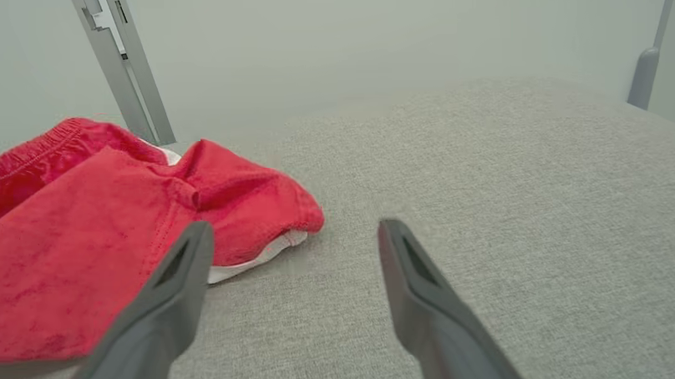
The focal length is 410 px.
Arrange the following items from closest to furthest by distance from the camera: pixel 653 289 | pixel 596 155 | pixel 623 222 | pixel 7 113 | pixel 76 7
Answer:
pixel 653 289
pixel 623 222
pixel 596 155
pixel 76 7
pixel 7 113

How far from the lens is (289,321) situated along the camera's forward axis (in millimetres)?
223

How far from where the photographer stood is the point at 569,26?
0.798m

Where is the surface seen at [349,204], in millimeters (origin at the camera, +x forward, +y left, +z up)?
(304, -9, -11)

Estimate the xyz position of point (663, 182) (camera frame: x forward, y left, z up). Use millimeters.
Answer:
(300, -216, 4)

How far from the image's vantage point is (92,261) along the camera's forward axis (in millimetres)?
218

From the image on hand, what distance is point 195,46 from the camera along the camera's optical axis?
677mm

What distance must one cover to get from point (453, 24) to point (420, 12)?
65mm

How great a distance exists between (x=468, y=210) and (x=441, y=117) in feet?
0.506

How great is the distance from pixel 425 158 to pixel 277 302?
181mm

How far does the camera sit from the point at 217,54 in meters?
0.691

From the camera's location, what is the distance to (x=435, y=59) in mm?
778

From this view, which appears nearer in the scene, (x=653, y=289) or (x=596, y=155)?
(x=653, y=289)

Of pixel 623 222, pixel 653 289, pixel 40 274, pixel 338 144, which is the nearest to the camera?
pixel 40 274

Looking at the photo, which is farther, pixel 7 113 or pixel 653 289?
pixel 7 113

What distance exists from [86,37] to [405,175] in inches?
23.70

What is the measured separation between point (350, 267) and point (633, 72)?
0.883 m

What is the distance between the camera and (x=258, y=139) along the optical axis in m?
0.418

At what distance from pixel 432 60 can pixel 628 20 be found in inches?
14.44

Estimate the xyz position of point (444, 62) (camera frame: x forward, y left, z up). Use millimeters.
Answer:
(783, -191, 229)

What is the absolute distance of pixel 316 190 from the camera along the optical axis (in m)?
0.324

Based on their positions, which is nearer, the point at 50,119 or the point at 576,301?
the point at 576,301

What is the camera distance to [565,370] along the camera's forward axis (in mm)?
194
